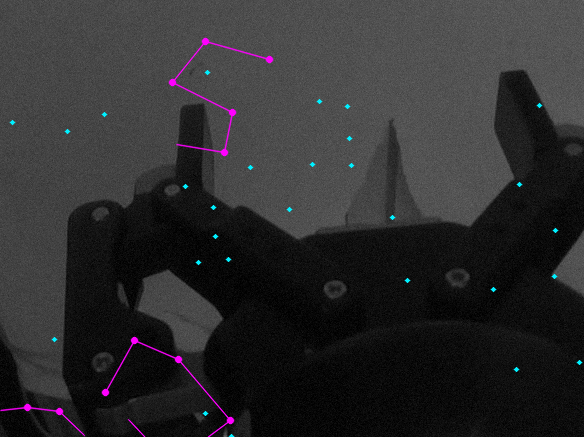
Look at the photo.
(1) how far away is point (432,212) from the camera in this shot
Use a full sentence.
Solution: The image puts point (432,212) at a depth of 700 mm.
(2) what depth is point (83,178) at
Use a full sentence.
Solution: Seen from the camera, point (83,178) lies at a depth of 677 mm.
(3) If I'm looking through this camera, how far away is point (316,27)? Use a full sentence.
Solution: As far as I can tell, point (316,27) is 575 mm from the camera.
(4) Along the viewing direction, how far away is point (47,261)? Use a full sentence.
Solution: Relative to the camera, point (47,261) sits at a depth of 752 mm.
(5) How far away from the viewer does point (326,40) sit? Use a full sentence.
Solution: Relative to the camera, point (326,40) sits at a depth of 583 mm.
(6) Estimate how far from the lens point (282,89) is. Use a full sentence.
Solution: The distance from the camera to point (282,89) comes out to 613 mm.
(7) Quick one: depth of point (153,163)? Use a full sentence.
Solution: In this image, the depth of point (153,163) is roughly 667 mm.
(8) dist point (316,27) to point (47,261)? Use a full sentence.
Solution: The real-world distance between point (316,27) and point (47,261) is approximately 348 mm.
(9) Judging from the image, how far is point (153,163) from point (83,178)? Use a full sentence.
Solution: A straight line from point (153,163) to point (83,178) would be 61 mm long.
